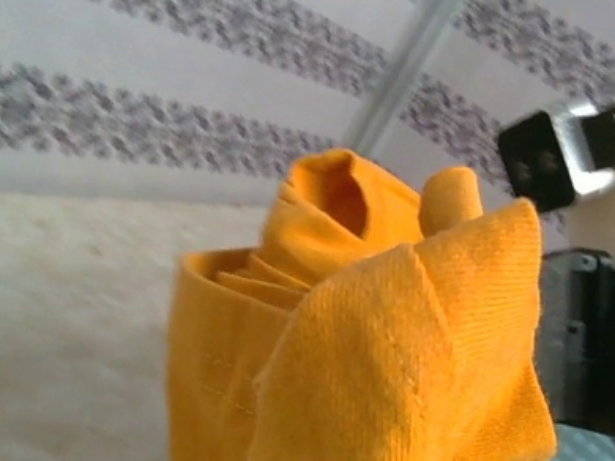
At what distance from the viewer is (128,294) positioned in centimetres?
49.3

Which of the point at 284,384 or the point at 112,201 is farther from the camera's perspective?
the point at 112,201

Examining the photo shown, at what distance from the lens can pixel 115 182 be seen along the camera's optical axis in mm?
629

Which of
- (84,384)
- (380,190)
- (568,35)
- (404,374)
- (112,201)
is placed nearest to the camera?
(404,374)

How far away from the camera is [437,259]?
69mm

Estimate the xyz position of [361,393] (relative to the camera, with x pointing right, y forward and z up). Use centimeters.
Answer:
(0.6, 6.2, -1.7)

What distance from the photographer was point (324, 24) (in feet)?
2.31

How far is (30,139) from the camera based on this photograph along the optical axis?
1.774ft

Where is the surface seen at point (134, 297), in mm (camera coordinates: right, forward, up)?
(-133, 492, -53)

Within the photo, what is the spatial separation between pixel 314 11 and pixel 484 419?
65.1 centimetres

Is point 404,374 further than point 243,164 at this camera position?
No

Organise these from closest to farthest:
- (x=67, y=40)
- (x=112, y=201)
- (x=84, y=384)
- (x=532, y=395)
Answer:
1. (x=532, y=395)
2. (x=84, y=384)
3. (x=67, y=40)
4. (x=112, y=201)

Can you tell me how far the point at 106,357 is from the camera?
41.7cm

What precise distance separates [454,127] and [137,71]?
1.332 feet

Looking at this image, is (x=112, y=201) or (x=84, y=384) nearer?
(x=84, y=384)

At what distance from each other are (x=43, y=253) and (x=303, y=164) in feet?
1.15

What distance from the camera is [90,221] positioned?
561 mm

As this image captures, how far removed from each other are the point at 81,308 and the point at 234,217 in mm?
297

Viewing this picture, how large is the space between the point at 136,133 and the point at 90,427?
1.079ft

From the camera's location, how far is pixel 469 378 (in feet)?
0.23

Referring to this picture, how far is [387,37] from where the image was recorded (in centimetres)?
79.4

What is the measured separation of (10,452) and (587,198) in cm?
30.2

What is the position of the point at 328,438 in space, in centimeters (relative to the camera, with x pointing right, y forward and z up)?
(0.2, 6.3, -2.2)
